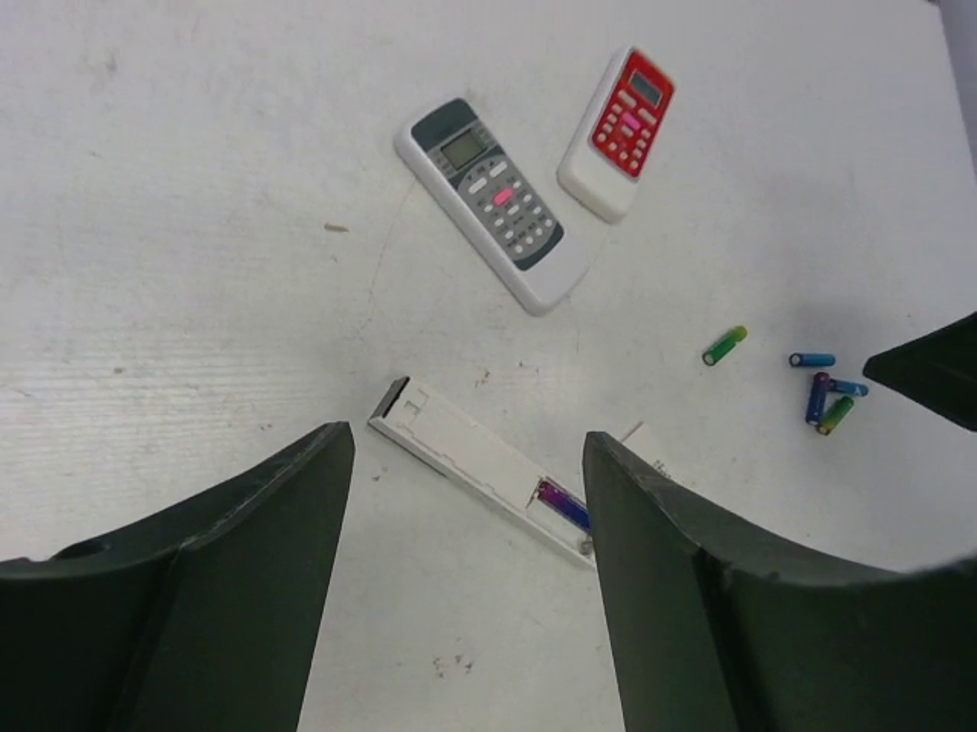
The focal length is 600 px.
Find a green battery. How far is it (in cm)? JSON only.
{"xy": [738, 334], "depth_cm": 42.4}
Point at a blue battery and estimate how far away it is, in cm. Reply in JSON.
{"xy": [799, 359], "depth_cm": 45.7}
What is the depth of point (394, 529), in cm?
30.0
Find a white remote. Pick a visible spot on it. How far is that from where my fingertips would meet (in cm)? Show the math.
Where the fingertips would meet: pixel (465, 442), depth: about 14.9 cm
White remote: pixel (446, 144), depth: about 33.3 cm
Forward = object depth - fingertip depth = 33.3 - 14.9 = 18.4 cm
Right of the fingertips: about -1.7 cm
Down from the fingertips: about -14.4 cm
Distance = sqrt(forward^2 + right^2 + down^2) = sqrt(18.4^2 + (-1.7)^2 + (-14.4)^2) = 23.4 cm
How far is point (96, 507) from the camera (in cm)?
24.5
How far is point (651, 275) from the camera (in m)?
0.408
